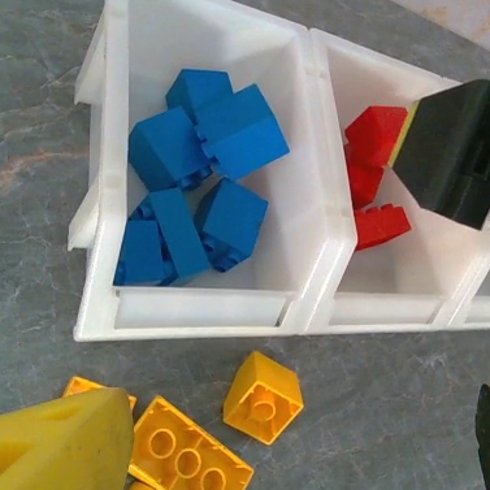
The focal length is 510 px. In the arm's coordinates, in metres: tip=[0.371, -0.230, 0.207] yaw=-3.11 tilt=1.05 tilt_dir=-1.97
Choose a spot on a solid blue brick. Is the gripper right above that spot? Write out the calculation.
Solid blue brick: at (239, 130)
Where the gripper would land: (65, 448)
Error right in the image: about 0.045 m
Error up in the image: about 0.155 m
Image right, in the arm's axes = (cos(yaw), sin(yaw)) = (cos(-3.11), sin(-3.11)) = (-1.000, -0.032)
Image up, in the arm's axes = (-sin(yaw), cos(yaw)) = (0.032, -1.000)
Move = error right * image right + error up * image up = 0.045 * (-1.000, -0.032) + 0.155 * (0.032, -1.000) = (-0.040, -0.156) m
New position = tip + move = (0.371, -0.230) + (-0.040, -0.156) = (0.331, -0.386) m
Distance to move = sqrt((-0.040)^2 + (-0.156)^2) = 0.161 m
Lined up (within 0.02 m)? 0.161 >= 0.02, so no
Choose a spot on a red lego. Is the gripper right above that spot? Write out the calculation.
Red lego: at (381, 224)
Where the gripper would land: (65, 448)
Error right in the image: about 0.173 m
Error up in the image: about 0.146 m
Image right, in the arm's axes = (cos(yaw), sin(yaw)) = (cos(-3.11), sin(-3.11)) = (-1.000, -0.032)
Image up, in the arm's axes = (-sin(yaw), cos(yaw)) = (0.032, -1.000)
Move = error right * image right + error up * image up = 0.173 * (-1.000, -0.032) + 0.146 * (0.032, -1.000) = (-0.168, -0.152) m
New position = tip + move = (0.371, -0.230) + (-0.168, -0.152) = (0.203, -0.382) m
Distance to move = sqrt((-0.168)^2 + (-0.152)^2) = 0.227 m
Lined up (within 0.02 m)? 0.227 >= 0.02, so no
